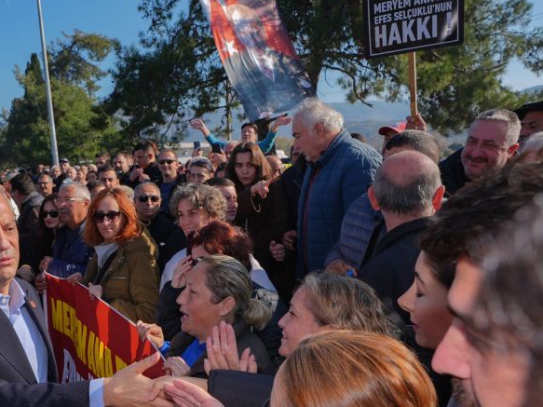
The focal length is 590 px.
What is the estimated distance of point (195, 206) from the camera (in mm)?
4464

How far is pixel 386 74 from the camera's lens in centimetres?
1989

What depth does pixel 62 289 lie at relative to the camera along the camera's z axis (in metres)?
2.72

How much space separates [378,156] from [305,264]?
3.37 ft

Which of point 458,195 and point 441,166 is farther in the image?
point 441,166

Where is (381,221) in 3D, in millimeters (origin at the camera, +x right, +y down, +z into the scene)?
(646, 123, 3789)

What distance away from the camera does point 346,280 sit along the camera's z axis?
2.41 metres

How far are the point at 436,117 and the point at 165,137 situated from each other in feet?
29.7

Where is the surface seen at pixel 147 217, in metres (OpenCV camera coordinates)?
(-1.24, 0.14, 5.76)

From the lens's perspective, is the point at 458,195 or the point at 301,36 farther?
the point at 301,36

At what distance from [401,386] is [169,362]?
1.19 m

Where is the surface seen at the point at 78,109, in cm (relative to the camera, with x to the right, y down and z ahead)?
(-1453, -707, 4365)

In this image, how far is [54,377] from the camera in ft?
8.71

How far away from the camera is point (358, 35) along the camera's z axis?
18035 mm

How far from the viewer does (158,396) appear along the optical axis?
69.0 inches

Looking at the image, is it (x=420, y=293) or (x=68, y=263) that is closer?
(x=420, y=293)

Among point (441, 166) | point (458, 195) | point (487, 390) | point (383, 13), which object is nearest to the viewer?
point (487, 390)

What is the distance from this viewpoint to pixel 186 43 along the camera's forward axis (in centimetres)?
1996

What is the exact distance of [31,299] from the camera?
2575mm

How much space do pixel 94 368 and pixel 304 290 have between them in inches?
37.5

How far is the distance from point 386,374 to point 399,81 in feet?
62.6

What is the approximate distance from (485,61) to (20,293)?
61.8ft

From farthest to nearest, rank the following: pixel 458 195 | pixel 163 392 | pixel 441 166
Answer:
pixel 441 166, pixel 163 392, pixel 458 195
